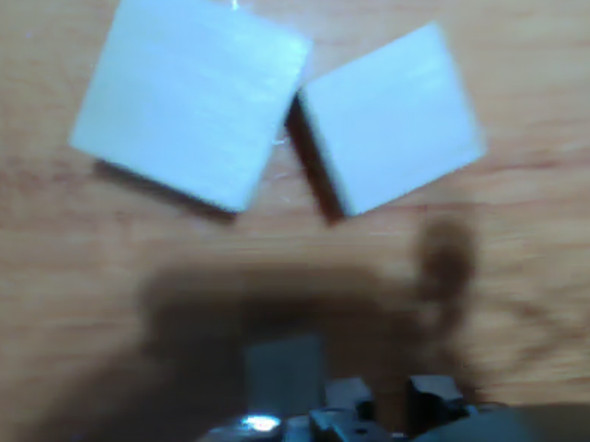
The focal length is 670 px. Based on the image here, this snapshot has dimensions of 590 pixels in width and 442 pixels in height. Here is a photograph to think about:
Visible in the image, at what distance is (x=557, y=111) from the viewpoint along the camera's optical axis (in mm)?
287

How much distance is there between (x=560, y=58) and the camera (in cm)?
28.6

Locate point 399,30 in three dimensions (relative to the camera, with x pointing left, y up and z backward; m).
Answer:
(-0.042, 0.077, -0.278)

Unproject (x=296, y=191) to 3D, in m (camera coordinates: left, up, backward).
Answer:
(-0.001, 0.012, -0.280)

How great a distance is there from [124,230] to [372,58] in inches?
4.74

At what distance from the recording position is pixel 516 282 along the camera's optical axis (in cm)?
29.3

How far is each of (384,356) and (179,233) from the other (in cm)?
10.2

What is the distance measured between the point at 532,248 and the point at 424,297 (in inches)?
1.97

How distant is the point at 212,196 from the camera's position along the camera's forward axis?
0.219 m

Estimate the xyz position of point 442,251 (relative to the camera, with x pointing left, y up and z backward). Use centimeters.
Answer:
(-6.2, -1.3, -28.8)

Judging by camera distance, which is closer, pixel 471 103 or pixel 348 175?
pixel 348 175

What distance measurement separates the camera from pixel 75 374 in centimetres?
27.9

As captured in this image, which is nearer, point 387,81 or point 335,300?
point 387,81

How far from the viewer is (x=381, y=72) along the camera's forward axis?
0.231 metres

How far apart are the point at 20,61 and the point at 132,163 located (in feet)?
0.280

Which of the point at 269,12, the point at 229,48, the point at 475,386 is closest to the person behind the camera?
the point at 229,48

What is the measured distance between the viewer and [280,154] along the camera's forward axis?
27.8cm

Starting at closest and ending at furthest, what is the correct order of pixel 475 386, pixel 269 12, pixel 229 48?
pixel 229 48, pixel 269 12, pixel 475 386

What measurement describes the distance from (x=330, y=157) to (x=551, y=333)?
0.137m

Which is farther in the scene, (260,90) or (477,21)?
(477,21)

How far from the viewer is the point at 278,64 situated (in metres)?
0.215

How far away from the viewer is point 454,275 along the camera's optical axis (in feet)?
0.951
